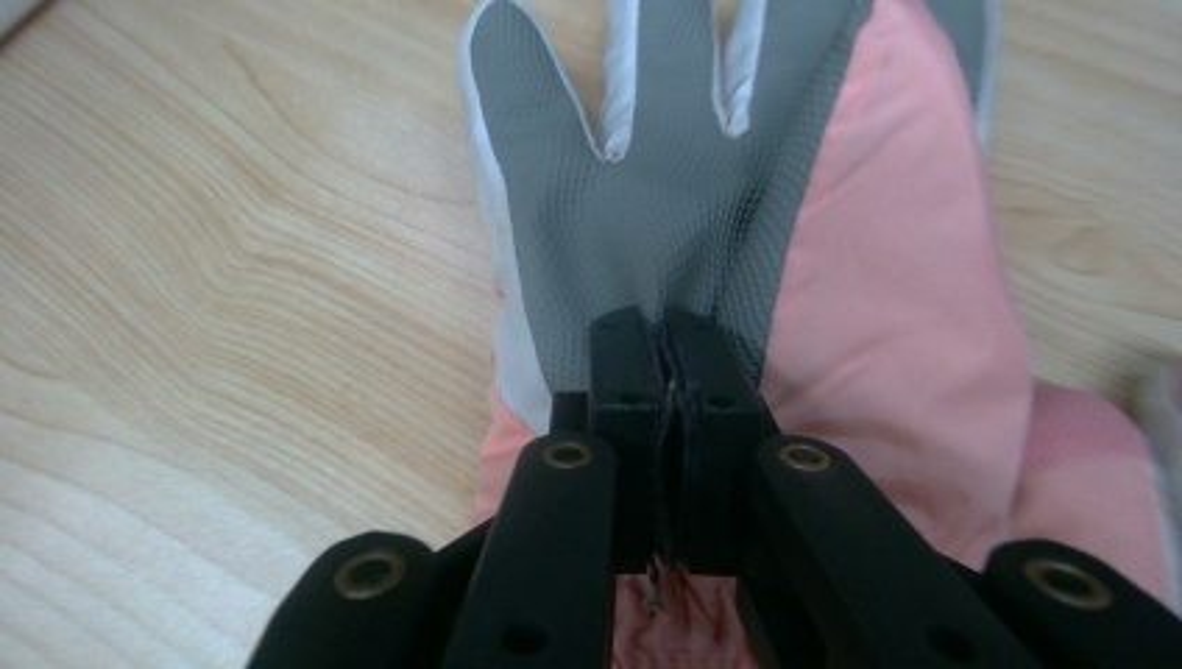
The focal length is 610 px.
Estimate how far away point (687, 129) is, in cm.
14.1
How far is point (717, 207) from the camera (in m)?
0.128
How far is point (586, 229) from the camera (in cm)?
12.2
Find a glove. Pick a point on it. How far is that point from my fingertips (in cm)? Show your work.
Where the fingertips would meet: at (637, 369), depth ≈ 11.2 cm
Glove: at (765, 202), depth ≈ 12.8 cm
Forward = object depth - fingertip depth = 12.8 - 11.2 = 1.6 cm
Right of the fingertips ≈ 2.8 cm
Down from the fingertips ≈ -3.4 cm
Straight-line distance = sqrt(forward^2 + right^2 + down^2) = sqrt(1.6^2 + 2.8^2 + (-3.4)^2) = 4.7 cm
